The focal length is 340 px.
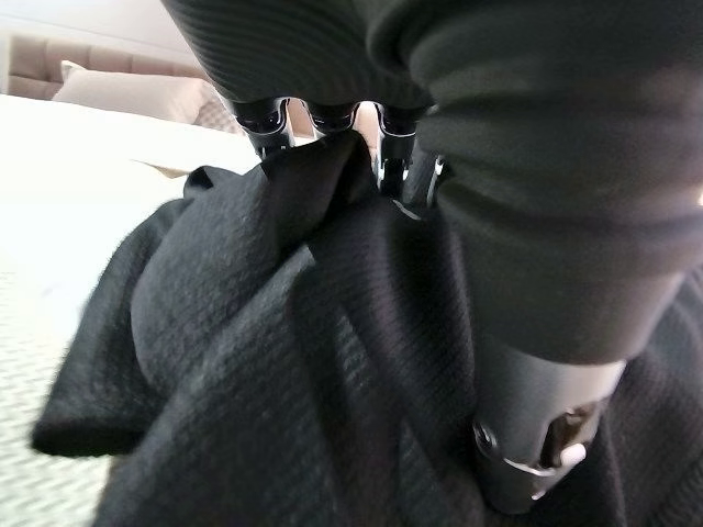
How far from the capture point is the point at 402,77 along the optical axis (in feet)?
0.229

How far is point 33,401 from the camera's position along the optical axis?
0.374 ft

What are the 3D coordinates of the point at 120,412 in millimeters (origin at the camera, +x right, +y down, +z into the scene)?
(-49, 26, 70)

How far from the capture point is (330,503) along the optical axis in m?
0.061

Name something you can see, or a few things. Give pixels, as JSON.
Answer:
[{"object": "black fabric", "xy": [276, 362]}]

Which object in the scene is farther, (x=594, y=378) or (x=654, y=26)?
(x=594, y=378)

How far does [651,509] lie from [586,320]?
0.063 metres

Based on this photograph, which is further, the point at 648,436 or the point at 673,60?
the point at 648,436

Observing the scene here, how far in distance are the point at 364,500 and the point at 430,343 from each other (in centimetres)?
3.4

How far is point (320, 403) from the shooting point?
0.226 ft

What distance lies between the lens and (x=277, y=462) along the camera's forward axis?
0.062 m

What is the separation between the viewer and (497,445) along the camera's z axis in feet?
0.223

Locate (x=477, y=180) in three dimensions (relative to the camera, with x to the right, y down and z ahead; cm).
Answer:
(1.8, -1.6, 5.3)

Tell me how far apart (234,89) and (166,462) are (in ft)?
0.281

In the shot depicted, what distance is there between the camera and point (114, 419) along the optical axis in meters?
0.069

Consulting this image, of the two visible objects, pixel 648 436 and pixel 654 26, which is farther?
pixel 648 436

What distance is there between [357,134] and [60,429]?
106 mm

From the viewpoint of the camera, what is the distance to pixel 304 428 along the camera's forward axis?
66 mm
